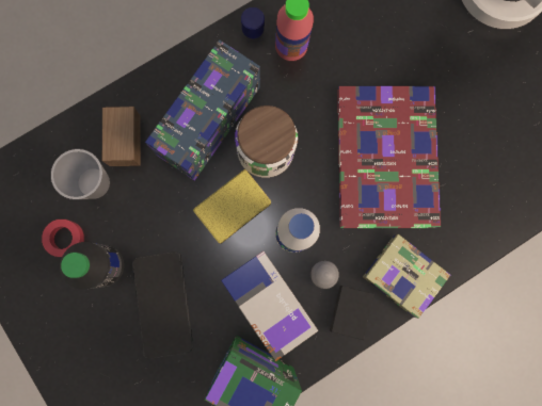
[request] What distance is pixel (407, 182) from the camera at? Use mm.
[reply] Approximately 839 mm
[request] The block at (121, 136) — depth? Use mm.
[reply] Approximately 809 mm
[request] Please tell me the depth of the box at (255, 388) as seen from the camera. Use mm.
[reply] Approximately 660 mm
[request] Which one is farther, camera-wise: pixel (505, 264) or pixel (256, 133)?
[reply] Pixel (505, 264)
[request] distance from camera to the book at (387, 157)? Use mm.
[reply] Approximately 843 mm
